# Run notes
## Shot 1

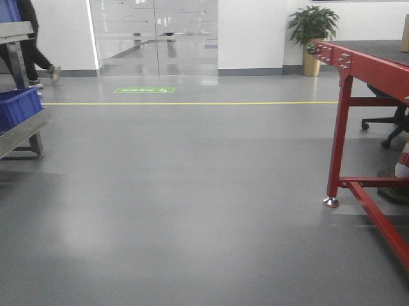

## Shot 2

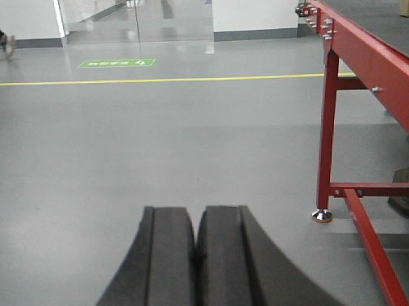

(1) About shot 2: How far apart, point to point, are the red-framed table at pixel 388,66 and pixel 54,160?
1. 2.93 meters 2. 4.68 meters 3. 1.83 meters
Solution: 3.
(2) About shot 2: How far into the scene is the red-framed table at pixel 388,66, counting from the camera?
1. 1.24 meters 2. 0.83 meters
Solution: 2.
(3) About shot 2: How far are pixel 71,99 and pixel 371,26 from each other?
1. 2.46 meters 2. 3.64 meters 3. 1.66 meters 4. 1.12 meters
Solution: 1.
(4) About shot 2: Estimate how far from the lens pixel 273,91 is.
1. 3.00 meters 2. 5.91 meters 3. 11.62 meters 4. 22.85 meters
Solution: 1.
